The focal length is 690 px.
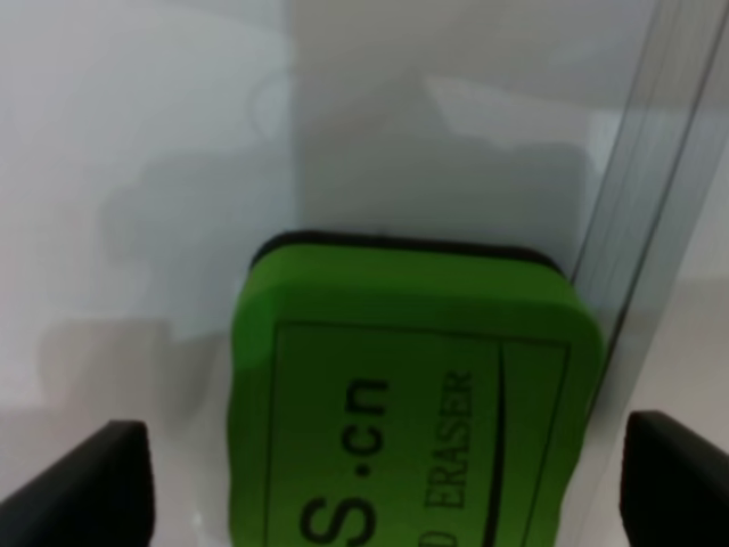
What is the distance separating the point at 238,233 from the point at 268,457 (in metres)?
0.040

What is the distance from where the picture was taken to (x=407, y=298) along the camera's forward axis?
0.106 metres

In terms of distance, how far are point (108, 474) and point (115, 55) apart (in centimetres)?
6.5

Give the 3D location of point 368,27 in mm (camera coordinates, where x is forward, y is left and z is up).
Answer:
(112, 0, 40)

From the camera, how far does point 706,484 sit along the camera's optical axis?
0.091 metres

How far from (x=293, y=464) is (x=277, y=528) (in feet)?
0.047

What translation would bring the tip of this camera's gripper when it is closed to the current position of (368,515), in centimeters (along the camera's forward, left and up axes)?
(0.3, 0.2, -1.3)

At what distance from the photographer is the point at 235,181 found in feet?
0.404

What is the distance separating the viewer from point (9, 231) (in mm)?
126

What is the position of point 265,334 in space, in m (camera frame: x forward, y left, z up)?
(0.107, 0.016, -0.009)

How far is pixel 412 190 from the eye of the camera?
124mm

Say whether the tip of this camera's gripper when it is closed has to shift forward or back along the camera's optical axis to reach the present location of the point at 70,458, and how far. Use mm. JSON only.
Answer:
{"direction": "back", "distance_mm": 24}

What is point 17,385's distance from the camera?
141mm

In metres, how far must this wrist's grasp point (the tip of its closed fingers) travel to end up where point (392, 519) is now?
0.014

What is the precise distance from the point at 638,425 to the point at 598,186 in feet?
0.139

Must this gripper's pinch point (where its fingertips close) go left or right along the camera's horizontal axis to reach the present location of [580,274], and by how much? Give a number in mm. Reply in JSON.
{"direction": "right", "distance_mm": 38}

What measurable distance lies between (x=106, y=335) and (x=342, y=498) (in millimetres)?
56

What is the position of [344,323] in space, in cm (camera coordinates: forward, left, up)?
(10.7, 0.4, -0.7)

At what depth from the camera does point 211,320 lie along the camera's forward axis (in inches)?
5.34

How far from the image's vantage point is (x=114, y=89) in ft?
0.379

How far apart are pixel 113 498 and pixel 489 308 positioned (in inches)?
2.37

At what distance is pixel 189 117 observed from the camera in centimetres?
11.8
